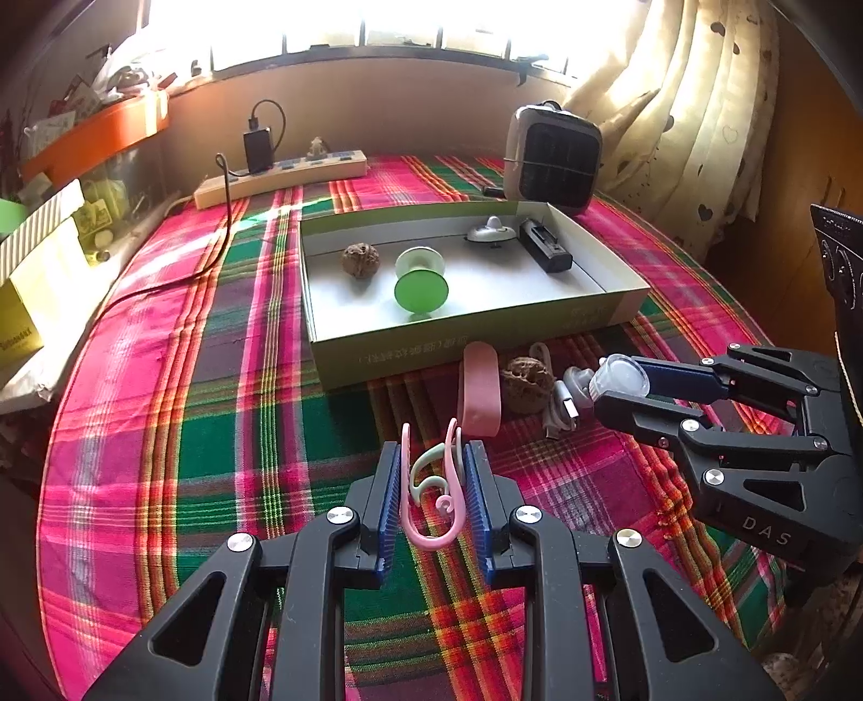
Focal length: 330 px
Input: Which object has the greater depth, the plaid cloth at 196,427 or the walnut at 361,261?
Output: the walnut
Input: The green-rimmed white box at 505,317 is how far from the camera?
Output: 17.3 cm
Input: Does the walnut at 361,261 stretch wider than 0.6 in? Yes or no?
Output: yes
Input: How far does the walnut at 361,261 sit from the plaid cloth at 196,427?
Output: 15.1 cm
